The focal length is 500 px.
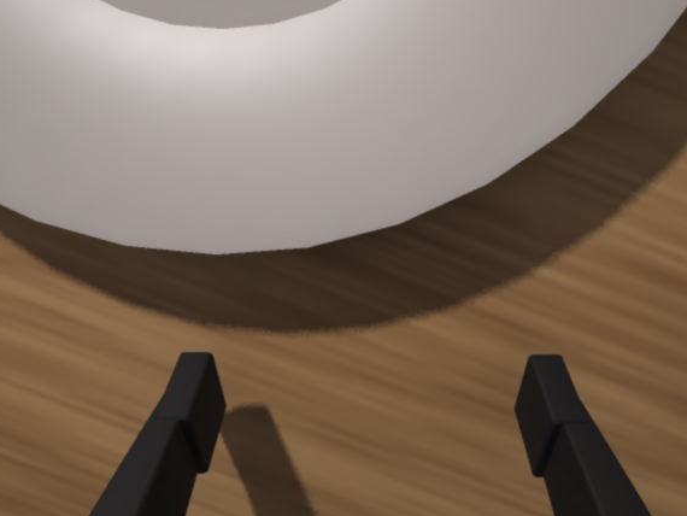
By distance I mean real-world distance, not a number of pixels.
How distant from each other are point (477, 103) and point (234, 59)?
2.16 inches

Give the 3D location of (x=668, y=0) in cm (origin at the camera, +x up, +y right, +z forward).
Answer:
(5.1, 6.4, 9.7)

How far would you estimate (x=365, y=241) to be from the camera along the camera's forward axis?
0.12 m

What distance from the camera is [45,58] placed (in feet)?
0.37

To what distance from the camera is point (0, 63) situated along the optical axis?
0.371 feet

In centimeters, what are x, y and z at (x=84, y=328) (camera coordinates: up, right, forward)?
(-1.9, -6.8, 13.3)

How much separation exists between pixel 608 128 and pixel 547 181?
1.8 centimetres

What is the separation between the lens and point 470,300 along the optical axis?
0.12m

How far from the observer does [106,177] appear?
0.11 metres

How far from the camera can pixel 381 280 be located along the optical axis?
125mm

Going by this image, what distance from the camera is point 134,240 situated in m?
0.11

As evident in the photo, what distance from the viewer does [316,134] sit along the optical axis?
0.11 metres

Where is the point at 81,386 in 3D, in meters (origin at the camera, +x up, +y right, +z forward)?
(-0.035, -0.070, 0.135)

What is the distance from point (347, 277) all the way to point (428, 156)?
37 millimetres

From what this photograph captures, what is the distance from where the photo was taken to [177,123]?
11.2 cm

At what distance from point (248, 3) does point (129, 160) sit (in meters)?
0.04

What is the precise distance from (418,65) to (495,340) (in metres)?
0.07
